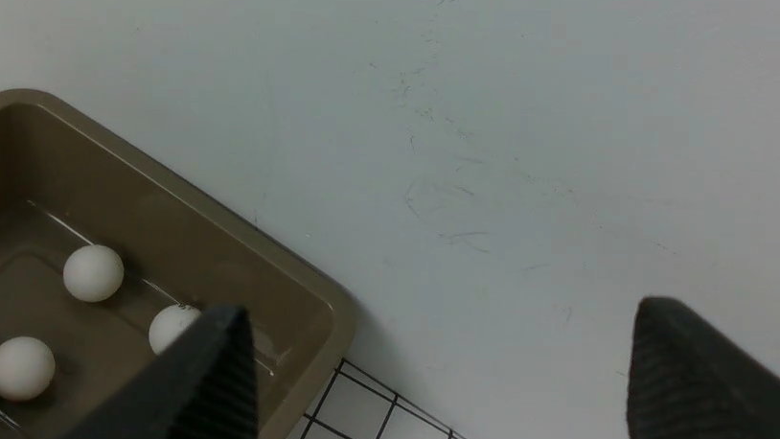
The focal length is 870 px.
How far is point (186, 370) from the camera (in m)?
0.094
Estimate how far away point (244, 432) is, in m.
0.110
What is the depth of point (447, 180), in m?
0.487
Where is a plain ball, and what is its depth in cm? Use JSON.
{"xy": [93, 273], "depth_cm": 60.0}
